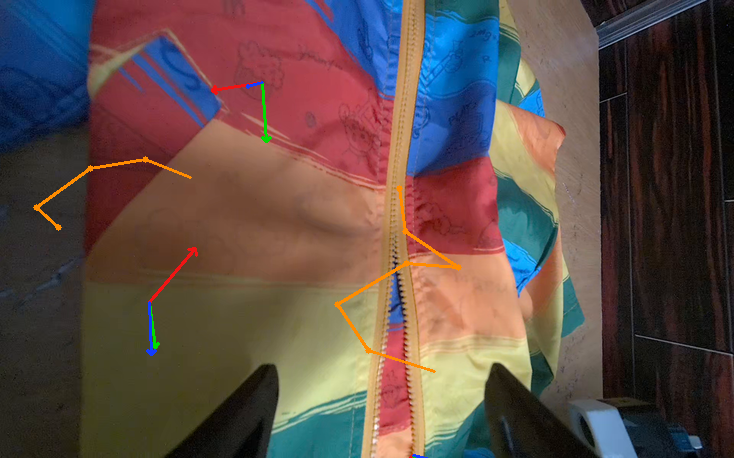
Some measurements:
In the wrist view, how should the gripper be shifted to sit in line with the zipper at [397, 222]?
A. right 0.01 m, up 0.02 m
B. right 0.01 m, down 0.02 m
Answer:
A.
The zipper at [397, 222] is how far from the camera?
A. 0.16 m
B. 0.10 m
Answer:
A.
